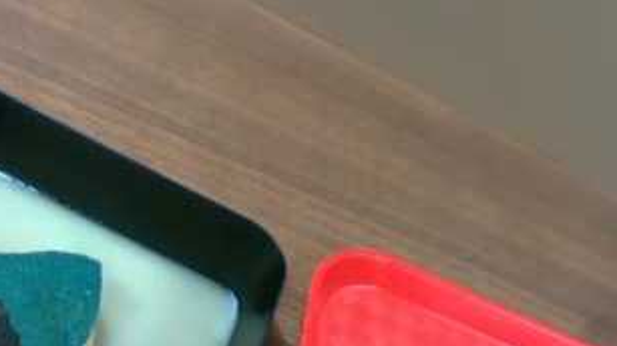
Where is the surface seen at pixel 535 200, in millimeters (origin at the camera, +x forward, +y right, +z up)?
(555, 195, -23)

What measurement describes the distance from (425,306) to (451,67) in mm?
298

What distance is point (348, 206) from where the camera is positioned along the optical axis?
42.8 cm

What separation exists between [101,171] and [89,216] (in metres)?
0.025

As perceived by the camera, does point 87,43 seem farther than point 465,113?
No

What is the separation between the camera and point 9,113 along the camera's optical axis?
29.8 cm

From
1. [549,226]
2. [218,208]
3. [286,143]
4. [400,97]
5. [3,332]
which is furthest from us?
[400,97]

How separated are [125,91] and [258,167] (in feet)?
0.313

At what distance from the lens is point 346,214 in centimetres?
41.9

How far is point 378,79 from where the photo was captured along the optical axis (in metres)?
0.594

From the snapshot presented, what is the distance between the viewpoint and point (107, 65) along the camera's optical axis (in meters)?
0.422

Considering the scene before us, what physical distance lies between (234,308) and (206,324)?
0.018 m

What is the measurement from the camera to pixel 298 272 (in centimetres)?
36.0

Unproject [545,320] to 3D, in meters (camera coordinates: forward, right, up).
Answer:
(0.429, 0.155, -0.096)

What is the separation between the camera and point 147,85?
0.425 meters

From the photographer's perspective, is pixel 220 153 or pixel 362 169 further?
pixel 362 169

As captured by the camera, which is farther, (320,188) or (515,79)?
(515,79)

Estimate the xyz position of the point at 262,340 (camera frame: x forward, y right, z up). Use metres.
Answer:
(0.277, -0.018, -0.068)

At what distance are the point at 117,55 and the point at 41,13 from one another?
0.189 feet

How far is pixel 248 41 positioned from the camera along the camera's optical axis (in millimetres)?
535

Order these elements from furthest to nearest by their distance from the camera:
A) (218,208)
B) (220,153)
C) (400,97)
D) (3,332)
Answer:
(400,97), (220,153), (218,208), (3,332)

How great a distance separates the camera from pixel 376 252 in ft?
1.231

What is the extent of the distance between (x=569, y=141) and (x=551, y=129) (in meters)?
0.023
